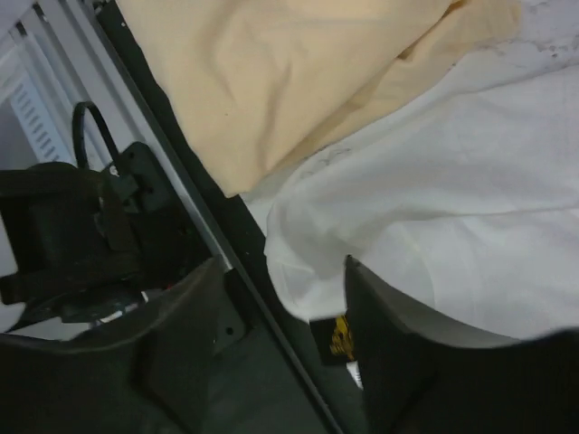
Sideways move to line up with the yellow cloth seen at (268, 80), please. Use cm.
Left 1.1 cm.

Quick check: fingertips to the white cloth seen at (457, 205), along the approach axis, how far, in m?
0.084 m.

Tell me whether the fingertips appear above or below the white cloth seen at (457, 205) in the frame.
Below.

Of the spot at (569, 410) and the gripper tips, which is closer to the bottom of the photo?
The spot at (569, 410).

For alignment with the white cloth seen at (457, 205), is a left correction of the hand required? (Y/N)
N.

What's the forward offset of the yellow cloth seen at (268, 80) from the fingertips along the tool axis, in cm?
14.9 cm.

